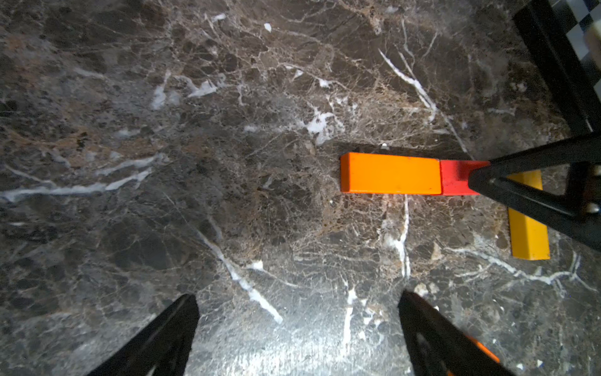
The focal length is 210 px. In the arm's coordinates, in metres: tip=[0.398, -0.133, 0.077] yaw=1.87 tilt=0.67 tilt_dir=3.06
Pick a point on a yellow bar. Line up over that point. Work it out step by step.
Yellow bar: pixel (529, 232)
Where the gripper would land: (272, 269)
Offset right in the picture ~ 0.248 m
Offset up in the picture ~ 0.019 m
Picture right, in the arm's axes = (cos(yaw), sin(yaw)) = (cos(1.87), sin(1.87)) = (-0.295, 0.956)
Picture up, in the arm's axes = (-sin(yaw), cos(yaw)) = (-0.956, -0.295)
Move = offset right * picture right + offset up * picture up = 0.248 * (-0.295, 0.956) + 0.019 * (-0.956, -0.295) = (-0.091, 0.231) m
New position = tip + move = (0.398, -0.133) + (-0.091, 0.231) = (0.307, 0.098) m
Distance to move = sqrt((-0.091)**2 + 0.231**2) = 0.248 m
Lined up before the move (within 0.02 m)? 0.248 >= 0.02, so no
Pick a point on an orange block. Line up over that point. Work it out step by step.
Orange block: pixel (370, 173)
Where the gripper would land: (272, 269)
Offset right in the picture ~ 0.074 m
Offset up in the picture ~ 0.066 m
Picture right, in the arm's axes = (cos(yaw), sin(yaw)) = (cos(1.87), sin(1.87)) = (-0.295, 0.956)
Picture up, in the arm's axes = (-sin(yaw), cos(yaw)) = (-0.956, -0.295)
Move = offset right * picture right + offset up * picture up = 0.074 * (-0.295, 0.956) + 0.066 * (-0.956, -0.295) = (-0.085, 0.051) m
New position = tip + move = (0.398, -0.133) + (-0.085, 0.051) = (0.313, -0.082) m
Distance to move = sqrt((-0.085)**2 + 0.051**2) = 0.099 m
Lined up before the move (within 0.02 m)? 0.099 >= 0.02, so no
